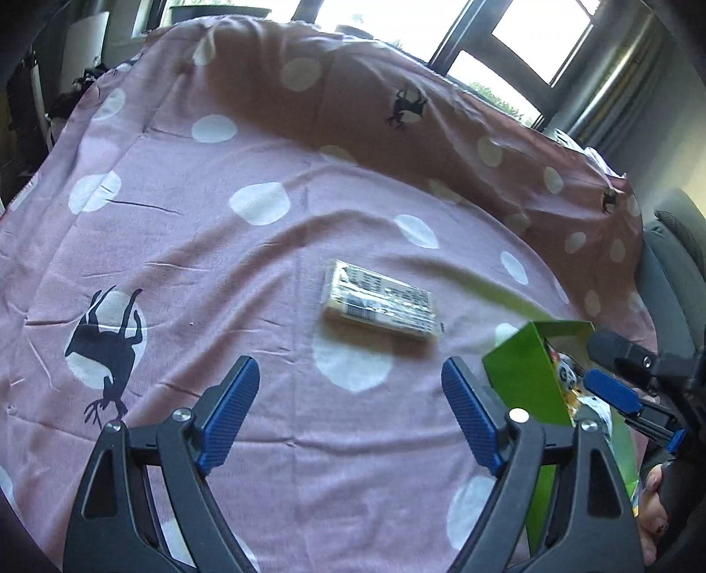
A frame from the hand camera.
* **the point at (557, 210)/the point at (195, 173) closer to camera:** The point at (195, 173).
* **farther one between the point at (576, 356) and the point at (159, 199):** The point at (576, 356).
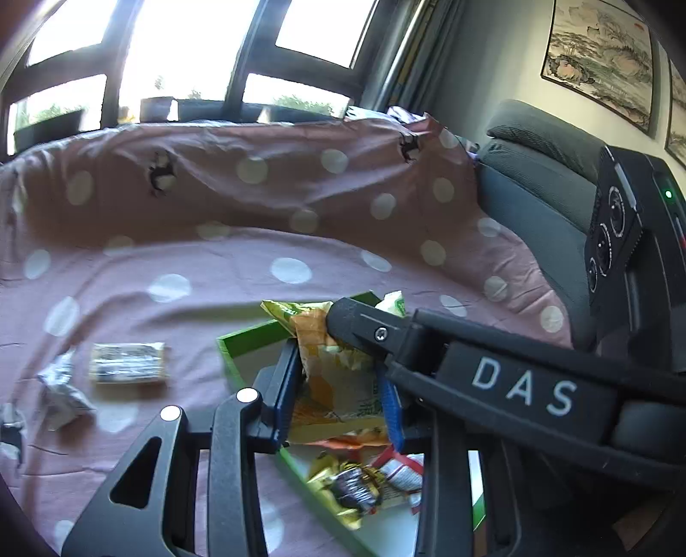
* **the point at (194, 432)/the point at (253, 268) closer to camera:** The point at (194, 432).
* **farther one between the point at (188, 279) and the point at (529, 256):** The point at (529, 256).
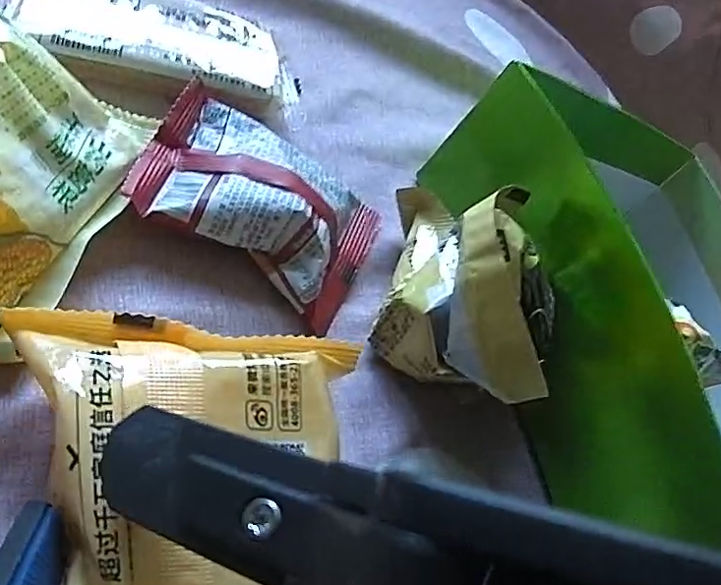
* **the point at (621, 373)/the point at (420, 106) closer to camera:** The point at (621, 373).
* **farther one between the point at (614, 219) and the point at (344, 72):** The point at (344, 72).
